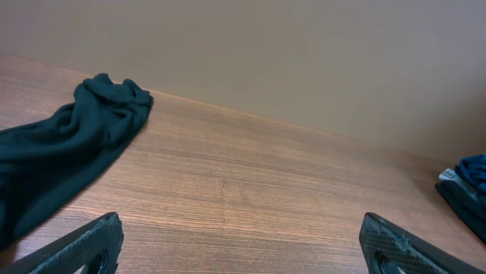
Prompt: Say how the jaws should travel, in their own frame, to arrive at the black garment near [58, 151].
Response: Left by 20.9 cm; down by 6.2 cm; forward by 16.9 cm.

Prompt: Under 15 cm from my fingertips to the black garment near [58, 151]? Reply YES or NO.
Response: NO.

